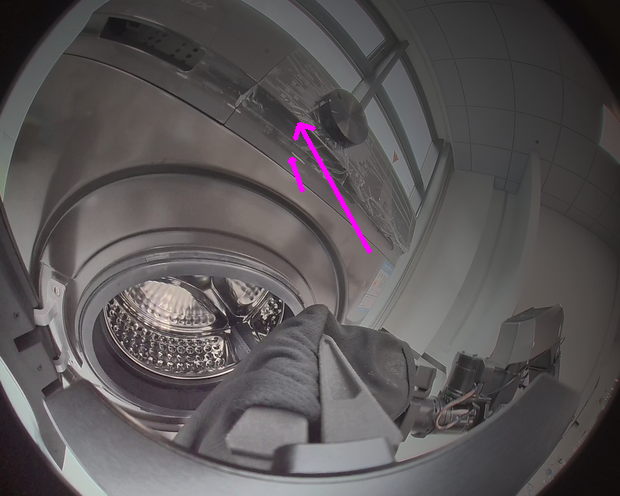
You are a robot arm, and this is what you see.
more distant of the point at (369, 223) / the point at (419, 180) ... The point at (419, 180)
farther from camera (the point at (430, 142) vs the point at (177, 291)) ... The point at (430, 142)
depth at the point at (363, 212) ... 0.21 metres
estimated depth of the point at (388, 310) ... 2.03 metres
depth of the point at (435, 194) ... 1.78 metres
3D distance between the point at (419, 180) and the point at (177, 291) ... 2.51 metres
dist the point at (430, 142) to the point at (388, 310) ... 2.44 metres
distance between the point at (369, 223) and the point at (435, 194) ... 2.27 metres
